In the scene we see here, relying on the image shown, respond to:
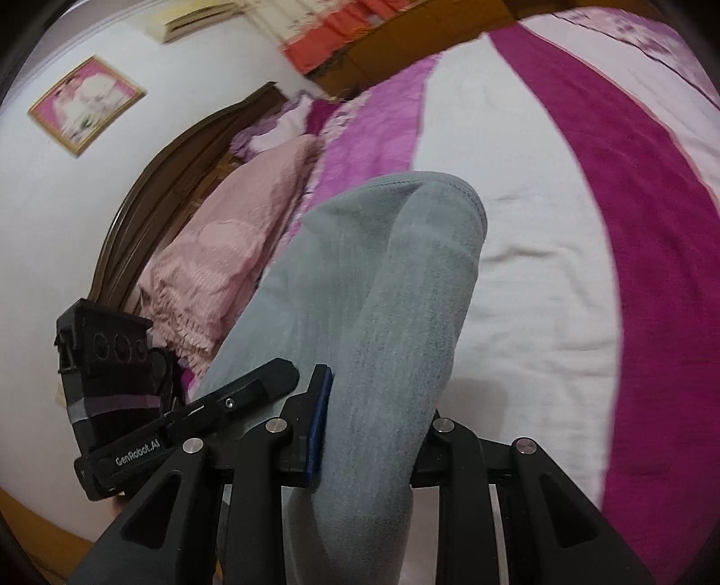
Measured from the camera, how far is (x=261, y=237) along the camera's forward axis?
70.8cm

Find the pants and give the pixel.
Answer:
(383, 288)

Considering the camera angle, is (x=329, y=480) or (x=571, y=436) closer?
(x=329, y=480)

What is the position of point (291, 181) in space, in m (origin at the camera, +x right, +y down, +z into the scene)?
(-0.219, -0.385, 0.807)

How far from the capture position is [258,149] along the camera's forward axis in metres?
1.203

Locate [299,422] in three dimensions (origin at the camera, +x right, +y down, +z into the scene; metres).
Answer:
(-0.019, 0.038, 0.080)

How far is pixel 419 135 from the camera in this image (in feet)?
1.690

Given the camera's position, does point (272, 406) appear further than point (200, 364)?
No

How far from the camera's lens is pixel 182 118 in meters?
1.062

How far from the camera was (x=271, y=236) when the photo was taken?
2.458ft

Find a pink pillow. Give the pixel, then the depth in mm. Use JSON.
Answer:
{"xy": [225, 252], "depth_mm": 653}

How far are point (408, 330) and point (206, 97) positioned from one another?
1922 millimetres

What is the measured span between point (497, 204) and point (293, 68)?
239.1cm

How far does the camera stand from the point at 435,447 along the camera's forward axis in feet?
0.238

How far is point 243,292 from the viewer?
67.9cm

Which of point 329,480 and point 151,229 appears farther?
point 151,229

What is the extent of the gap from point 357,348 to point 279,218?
0.777 m

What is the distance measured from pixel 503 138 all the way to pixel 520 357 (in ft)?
1.120

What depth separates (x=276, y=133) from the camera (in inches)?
49.92
